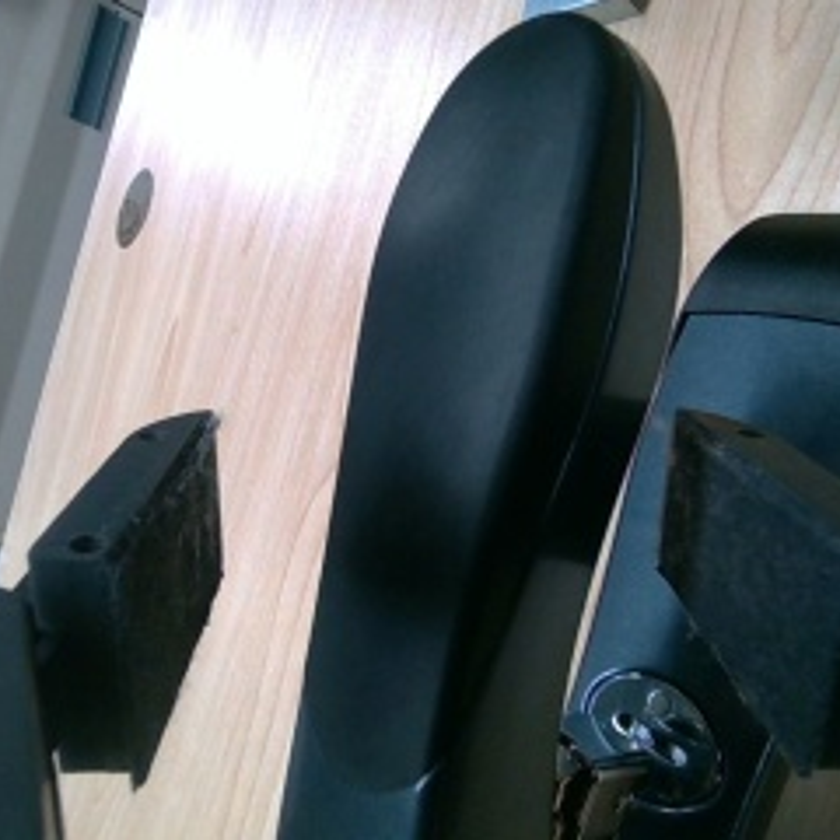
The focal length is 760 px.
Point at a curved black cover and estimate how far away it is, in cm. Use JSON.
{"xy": [526, 260], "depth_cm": 8.2}
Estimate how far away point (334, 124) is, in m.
0.306
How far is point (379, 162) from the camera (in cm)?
27.8
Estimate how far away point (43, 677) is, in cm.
6.6
